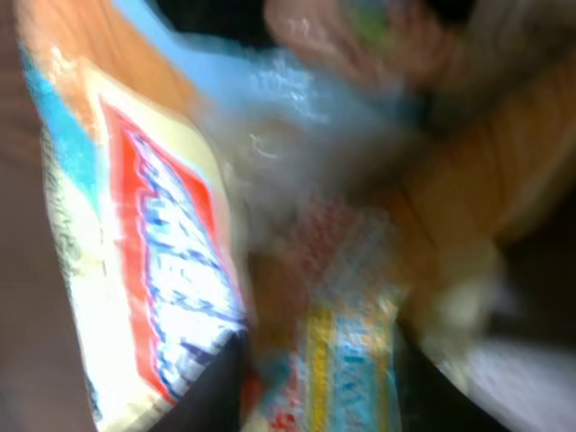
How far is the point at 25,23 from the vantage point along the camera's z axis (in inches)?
6.09

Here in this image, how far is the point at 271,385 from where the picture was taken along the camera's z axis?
82 millimetres

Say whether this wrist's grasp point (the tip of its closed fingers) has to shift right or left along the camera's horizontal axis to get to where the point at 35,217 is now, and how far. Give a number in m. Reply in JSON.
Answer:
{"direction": "left", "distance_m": 0.135}

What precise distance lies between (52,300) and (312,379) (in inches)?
8.09

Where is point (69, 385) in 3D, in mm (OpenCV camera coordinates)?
(-143, 111, 259)

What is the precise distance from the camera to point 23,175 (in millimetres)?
199

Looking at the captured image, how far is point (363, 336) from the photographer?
81mm

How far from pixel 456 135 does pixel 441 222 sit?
18 millimetres

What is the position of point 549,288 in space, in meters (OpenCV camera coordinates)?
(0.055, 0.015, 0.080)

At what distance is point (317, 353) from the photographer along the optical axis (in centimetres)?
8.1

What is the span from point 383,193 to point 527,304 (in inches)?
1.57

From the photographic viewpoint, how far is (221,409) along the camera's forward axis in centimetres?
6.5

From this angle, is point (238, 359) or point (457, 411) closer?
point (457, 411)

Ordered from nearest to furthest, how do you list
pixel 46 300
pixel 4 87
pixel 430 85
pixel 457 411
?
pixel 457 411, pixel 430 85, pixel 4 87, pixel 46 300

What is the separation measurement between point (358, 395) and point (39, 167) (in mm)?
180

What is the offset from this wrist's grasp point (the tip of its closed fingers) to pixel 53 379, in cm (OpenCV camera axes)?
(-16.4, 7.8, 17.6)

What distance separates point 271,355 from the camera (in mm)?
83

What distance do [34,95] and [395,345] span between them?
6.92 inches

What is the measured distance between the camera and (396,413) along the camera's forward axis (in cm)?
8.1

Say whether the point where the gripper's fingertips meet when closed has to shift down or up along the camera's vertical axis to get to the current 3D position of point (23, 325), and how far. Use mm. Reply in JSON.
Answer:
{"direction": "down", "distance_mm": 40}

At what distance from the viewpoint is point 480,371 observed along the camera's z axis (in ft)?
0.305

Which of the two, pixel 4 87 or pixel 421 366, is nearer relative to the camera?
pixel 421 366

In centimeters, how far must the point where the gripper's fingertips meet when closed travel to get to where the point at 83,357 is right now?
18.8

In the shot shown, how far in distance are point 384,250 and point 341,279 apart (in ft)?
0.036

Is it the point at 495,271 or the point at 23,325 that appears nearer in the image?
the point at 495,271

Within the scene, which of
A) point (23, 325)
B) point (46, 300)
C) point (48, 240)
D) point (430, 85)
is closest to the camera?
point (430, 85)

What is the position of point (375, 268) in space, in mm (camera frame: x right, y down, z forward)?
(18, 11, 81)
